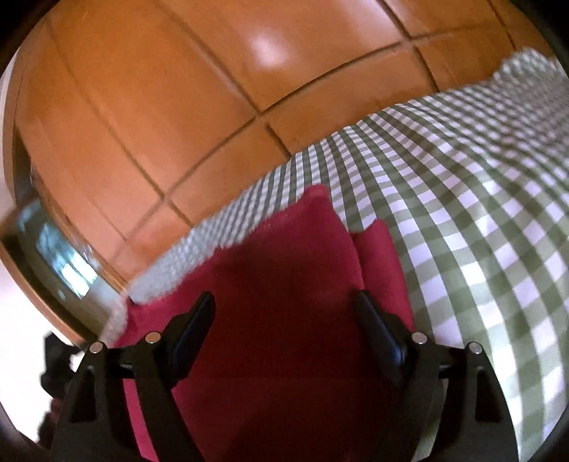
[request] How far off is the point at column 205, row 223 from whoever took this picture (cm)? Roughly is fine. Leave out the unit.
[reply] 55
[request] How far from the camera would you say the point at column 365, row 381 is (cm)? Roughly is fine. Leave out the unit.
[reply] 9
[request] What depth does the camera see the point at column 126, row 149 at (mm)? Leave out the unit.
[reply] 510
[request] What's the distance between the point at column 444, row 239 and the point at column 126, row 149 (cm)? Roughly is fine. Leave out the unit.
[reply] 77
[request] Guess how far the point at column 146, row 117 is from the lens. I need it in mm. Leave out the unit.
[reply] 447
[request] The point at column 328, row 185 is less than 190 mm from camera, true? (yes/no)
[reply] no
